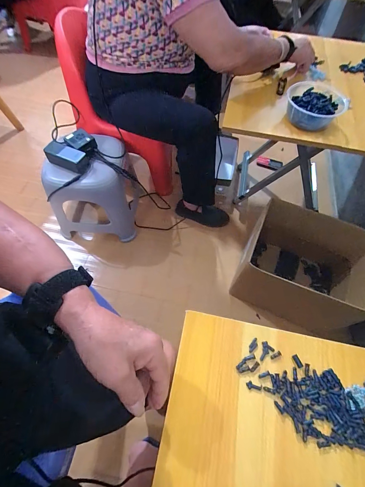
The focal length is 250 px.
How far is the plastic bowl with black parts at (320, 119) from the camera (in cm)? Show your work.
Opposite edges: (287, 106), (349, 106)
Real span ≈ 16.2 cm
Span in the image = 349 - 287 = 62 px
Depth = focal length * real span / span in the image = 250 * 16.2 / 62 = 65.3 cm
